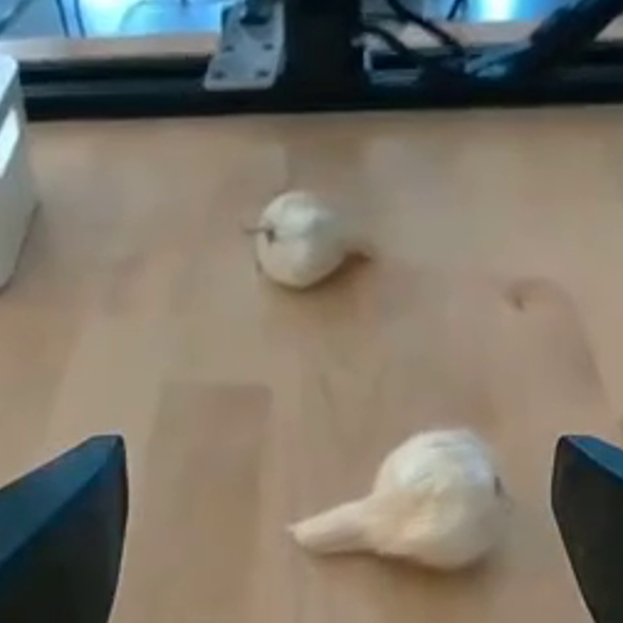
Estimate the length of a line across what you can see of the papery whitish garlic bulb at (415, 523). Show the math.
Actual size ≈ 3.7 cm
Edge pixels: (376, 472), (448, 567)
Size in pixels = √((448 − 376)² + (567 − 472)²) = 119 px
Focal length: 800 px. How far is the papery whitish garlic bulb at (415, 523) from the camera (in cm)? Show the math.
Depth = focal length × actual size / size in pixels = 800 × 3.7 / 119 = 24.9 cm
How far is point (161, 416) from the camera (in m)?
0.339
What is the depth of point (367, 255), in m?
0.423
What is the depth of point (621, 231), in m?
0.425
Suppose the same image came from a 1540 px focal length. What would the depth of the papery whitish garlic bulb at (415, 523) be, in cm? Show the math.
Depth = focal length × actual size / size in pixels = 1540 × 3.7 / 119 = 47.9 cm
